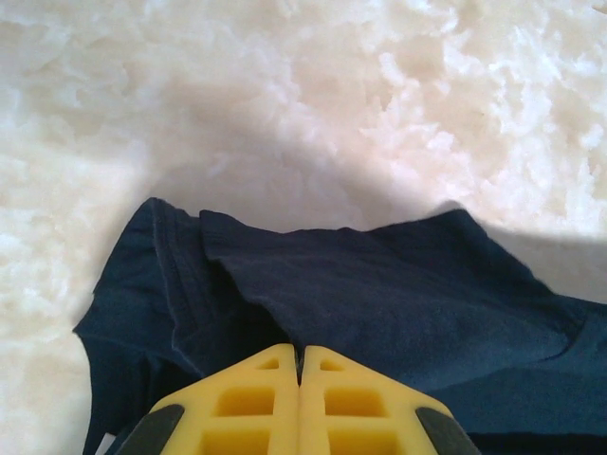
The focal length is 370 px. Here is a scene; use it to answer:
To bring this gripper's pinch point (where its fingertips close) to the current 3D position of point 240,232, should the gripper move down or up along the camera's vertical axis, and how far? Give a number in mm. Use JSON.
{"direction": "up", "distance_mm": 33}

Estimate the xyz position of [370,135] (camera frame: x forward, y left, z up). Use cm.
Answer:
(24.9, -4.9, 6.4)

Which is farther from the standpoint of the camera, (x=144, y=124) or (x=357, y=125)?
(x=357, y=125)

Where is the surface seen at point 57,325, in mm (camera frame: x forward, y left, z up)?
(202, 132, -52)

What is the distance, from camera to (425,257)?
9.72 inches

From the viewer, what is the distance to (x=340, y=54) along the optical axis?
9.77 inches

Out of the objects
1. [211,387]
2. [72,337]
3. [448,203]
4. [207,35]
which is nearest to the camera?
[211,387]

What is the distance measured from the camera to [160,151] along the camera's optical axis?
0.720 feet

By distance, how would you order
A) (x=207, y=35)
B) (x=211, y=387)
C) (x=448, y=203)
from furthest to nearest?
1. (x=448, y=203)
2. (x=207, y=35)
3. (x=211, y=387)

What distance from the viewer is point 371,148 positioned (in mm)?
249

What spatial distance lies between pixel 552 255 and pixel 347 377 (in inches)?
10.60

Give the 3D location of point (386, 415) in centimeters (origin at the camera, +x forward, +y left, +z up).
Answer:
(6.7, -1.6, -3.3)

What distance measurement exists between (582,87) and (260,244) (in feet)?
0.930

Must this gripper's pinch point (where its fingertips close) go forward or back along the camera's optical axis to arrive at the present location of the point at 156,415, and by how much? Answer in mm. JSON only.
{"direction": "back", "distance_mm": 29}

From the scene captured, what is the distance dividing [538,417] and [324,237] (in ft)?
0.631

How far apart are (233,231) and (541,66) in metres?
0.265

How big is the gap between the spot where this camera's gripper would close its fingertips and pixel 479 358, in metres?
0.139

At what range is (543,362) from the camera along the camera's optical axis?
24.0 centimetres

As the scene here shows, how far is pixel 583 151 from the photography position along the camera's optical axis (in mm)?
287

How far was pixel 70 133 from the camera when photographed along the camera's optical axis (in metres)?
0.210

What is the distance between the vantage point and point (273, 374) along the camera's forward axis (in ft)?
0.255

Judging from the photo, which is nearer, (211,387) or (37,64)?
(211,387)

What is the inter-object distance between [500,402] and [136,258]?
0.814 feet

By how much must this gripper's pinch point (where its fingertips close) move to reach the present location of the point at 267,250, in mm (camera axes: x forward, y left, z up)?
(122, 18, 23)

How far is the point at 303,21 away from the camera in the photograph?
0.800 feet
